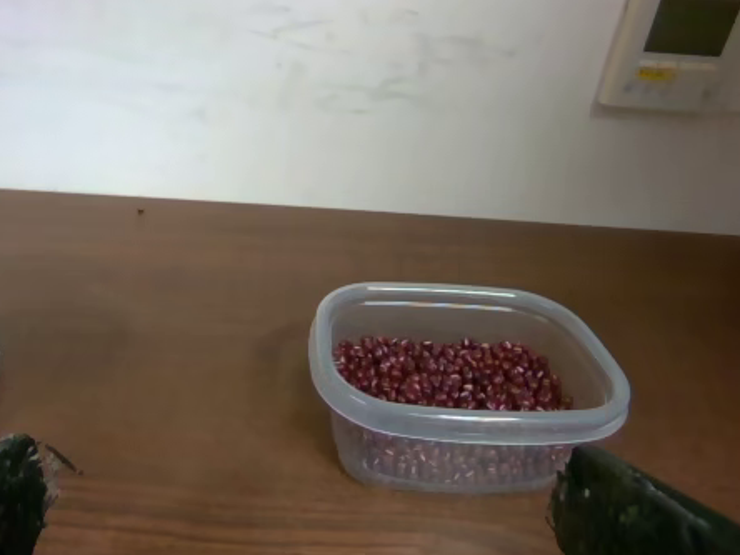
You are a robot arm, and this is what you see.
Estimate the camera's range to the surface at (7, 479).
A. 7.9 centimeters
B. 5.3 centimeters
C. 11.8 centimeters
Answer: A.
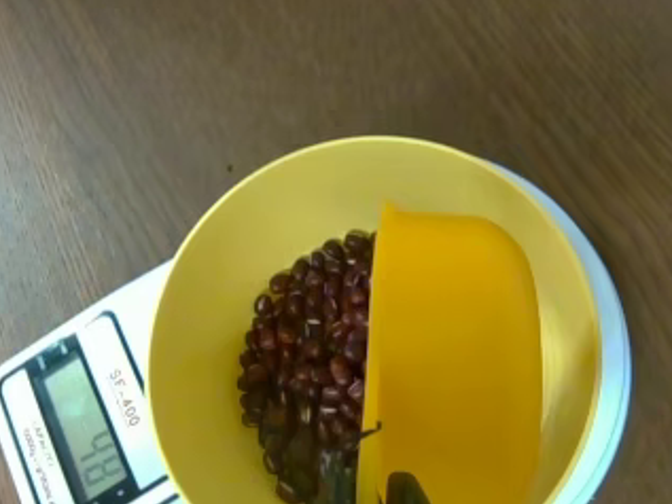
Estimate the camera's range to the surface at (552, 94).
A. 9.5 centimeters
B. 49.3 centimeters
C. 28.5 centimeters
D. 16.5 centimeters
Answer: C.
